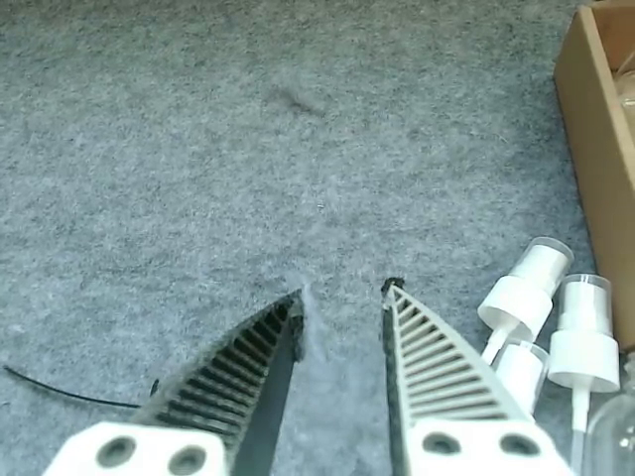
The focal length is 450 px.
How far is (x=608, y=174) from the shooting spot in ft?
0.589

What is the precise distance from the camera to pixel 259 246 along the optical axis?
0.213 m

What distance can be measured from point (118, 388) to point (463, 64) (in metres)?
0.237

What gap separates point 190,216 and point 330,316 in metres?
0.088

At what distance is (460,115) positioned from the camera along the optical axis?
0.767 feet

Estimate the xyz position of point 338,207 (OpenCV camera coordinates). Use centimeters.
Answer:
(1.1, -1.4, 21.8)

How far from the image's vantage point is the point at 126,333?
0.201 meters

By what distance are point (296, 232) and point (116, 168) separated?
10.8 cm

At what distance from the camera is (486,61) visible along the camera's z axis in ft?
0.813

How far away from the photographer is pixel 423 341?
107mm

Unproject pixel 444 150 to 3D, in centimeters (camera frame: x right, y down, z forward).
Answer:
(6.4, -4.4, 22.5)

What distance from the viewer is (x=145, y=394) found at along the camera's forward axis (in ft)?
0.618

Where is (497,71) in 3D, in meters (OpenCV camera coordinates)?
(0.098, -0.090, 0.244)

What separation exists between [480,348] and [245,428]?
125 millimetres

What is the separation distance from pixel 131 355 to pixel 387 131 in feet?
0.536

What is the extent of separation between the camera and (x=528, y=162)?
0.217 metres

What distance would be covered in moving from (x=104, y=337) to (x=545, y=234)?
0.202 m

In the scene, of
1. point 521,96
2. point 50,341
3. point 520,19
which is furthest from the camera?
point 520,19

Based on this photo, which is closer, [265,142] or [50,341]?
[50,341]

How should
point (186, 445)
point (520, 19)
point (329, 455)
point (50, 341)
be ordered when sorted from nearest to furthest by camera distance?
point (186, 445), point (329, 455), point (50, 341), point (520, 19)

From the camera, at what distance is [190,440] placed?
7.6 centimetres

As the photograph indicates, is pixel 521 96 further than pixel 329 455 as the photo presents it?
Yes
